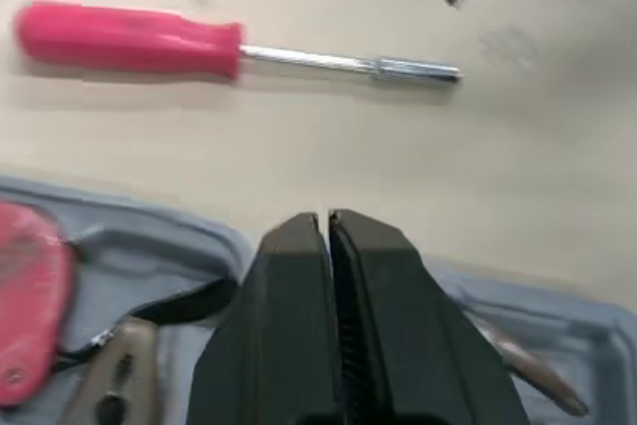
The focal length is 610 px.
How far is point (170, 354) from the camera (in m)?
0.177
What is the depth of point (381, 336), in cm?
6.7
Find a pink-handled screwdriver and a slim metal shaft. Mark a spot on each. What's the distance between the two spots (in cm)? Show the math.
Pink-handled screwdriver: at (57, 33), depth ≈ 22.3 cm
Slim metal shaft: at (374, 67), depth ≈ 23.4 cm
Offset across the image ≈ 11.9 cm
Depth offset = 23.4 − 22.3 = 1.1 cm
Distance = √(offset across the image² + depth offset²) = √(11.9² + 1.1²) = 12.0 cm
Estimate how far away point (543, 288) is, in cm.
19.7
